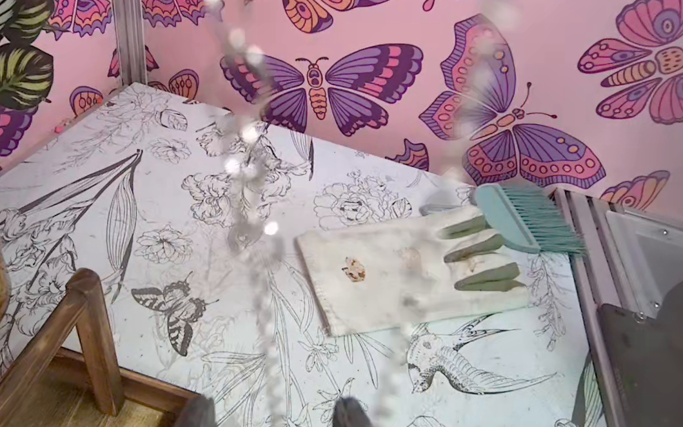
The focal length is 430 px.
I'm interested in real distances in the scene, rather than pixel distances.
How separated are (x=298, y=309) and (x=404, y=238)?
166 mm

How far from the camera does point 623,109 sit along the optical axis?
62.0 cm

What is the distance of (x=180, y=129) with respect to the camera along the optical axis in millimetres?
646

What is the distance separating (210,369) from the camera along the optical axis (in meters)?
0.396

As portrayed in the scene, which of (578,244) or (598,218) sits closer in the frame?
(578,244)

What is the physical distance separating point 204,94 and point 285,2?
9.06 inches

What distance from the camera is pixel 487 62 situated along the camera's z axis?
0.618m

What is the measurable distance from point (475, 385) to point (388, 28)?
1.438 ft

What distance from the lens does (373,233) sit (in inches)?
21.71

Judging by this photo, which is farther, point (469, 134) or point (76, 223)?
point (469, 134)

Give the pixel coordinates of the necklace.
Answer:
(246, 145)

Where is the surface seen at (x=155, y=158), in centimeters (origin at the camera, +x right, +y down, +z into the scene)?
(-26.7, -7.3, 58.3)

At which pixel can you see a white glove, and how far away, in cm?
[407, 271], 52.1 cm

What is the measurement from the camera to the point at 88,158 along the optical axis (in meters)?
0.558

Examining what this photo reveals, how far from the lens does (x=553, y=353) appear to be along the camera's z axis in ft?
1.624

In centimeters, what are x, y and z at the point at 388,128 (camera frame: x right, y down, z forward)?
(7.0, -13.1, 71.2)

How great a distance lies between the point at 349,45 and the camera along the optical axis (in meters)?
0.645

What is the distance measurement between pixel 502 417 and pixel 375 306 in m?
0.141

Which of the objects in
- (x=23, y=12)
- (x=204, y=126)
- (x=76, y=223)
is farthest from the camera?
(x=204, y=126)
